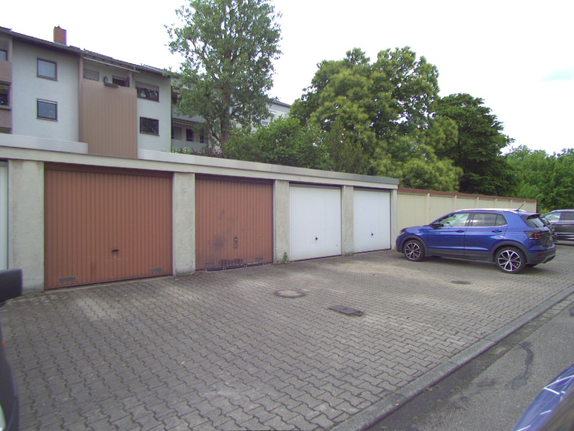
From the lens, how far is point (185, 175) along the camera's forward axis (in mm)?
8008

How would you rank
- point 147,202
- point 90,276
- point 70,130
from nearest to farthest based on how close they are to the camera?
point 90,276 < point 147,202 < point 70,130

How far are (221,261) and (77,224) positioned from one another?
11.0ft

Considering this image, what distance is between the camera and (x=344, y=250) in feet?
39.2

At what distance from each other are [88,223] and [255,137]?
1278cm

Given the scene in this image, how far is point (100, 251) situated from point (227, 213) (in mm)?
3078

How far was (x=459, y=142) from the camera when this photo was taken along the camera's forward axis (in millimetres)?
32147

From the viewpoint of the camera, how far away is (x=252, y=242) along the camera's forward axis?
9.48 m

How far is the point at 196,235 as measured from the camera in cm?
836

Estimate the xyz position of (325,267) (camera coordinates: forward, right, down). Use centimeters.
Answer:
(930, 98, 129)

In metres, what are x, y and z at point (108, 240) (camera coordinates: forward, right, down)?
(7.01, -3.59, 0.48)

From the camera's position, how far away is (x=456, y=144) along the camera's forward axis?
3172 centimetres

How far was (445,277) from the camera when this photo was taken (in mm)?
8605

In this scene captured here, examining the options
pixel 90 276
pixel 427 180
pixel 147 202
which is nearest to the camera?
pixel 90 276

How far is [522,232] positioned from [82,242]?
10059mm

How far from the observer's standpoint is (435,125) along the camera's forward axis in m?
25.6

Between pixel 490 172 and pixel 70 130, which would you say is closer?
pixel 70 130

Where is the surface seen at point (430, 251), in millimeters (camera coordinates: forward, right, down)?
(10793, 4220, 1024)

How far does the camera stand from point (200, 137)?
3340cm

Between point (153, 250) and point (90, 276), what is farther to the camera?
point (153, 250)

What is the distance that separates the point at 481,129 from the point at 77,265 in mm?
32832

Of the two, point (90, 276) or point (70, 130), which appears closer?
point (90, 276)

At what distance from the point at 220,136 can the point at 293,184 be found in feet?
45.6
